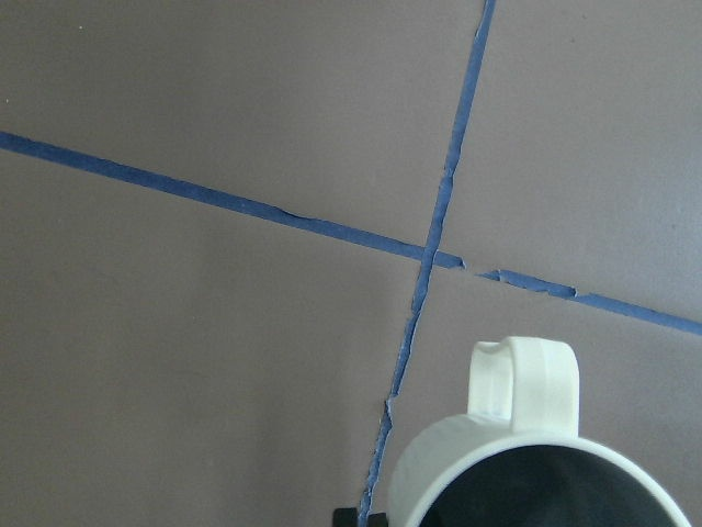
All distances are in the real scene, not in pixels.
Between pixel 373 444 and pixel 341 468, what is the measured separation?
0.03 m

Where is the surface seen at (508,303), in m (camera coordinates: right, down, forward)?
(0.117, 0.028, 0.381)

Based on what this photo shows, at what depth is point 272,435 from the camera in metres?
0.34

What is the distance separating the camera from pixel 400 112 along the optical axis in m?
0.35

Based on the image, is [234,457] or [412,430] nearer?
[234,457]

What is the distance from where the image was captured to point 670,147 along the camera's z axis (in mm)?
407

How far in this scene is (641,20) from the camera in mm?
395

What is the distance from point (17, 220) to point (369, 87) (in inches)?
9.31

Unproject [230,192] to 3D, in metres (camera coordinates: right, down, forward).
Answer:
(-0.078, -0.048, 0.331)

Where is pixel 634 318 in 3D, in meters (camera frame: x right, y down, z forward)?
(0.226, 0.042, 0.407)

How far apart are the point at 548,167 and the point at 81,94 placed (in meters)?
0.32

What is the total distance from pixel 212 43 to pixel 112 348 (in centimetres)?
20.3

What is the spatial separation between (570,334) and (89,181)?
0.36 metres

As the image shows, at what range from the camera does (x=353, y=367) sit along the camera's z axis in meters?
0.35

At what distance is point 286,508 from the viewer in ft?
1.15

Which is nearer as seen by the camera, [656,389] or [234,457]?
[234,457]

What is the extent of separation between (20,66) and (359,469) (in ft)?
1.10

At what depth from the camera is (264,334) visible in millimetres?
340

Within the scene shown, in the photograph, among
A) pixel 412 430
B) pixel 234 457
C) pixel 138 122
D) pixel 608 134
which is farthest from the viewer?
pixel 608 134

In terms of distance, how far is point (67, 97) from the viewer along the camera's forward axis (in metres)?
0.31

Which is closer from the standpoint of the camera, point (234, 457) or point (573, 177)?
point (234, 457)

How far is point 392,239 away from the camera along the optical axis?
35.8 cm

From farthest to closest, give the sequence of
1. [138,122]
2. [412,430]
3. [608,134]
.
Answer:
1. [608,134]
2. [412,430]
3. [138,122]
